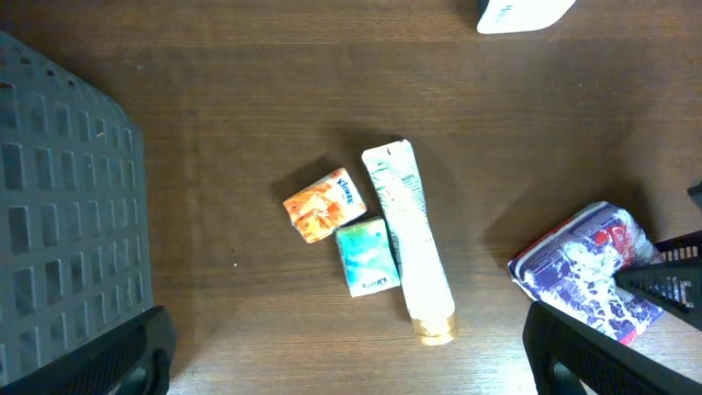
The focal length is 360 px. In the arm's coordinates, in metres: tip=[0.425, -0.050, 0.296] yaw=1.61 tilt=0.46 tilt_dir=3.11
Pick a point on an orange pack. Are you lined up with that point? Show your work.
Orange pack: at (327, 204)
Spot straight below the gripper: (342, 231)
Error right in the image ~ -0.016 m
Error up in the image ~ 0.028 m
Image right, in the arm's axes = (cos(yaw), sin(yaw)) = (cos(1.61), sin(1.61)) = (-0.039, 0.999)
Image up, in the arm's axes = (-sin(yaw), cos(yaw)) = (-0.999, -0.039)
Move = error right * image right + error up * image up = -0.016 * (-0.039, 0.999) + 0.028 * (-0.999, -0.039) = (-0.027, -0.017) m
Target = tip + move = (0.425, -0.050) + (-0.027, -0.017) = (0.398, -0.067) m
Length of the move = sqrt((-0.027)**2 + (-0.017)**2) = 0.032 m
Lined up (within 0.02 m)? 0.032 >= 0.02, so no
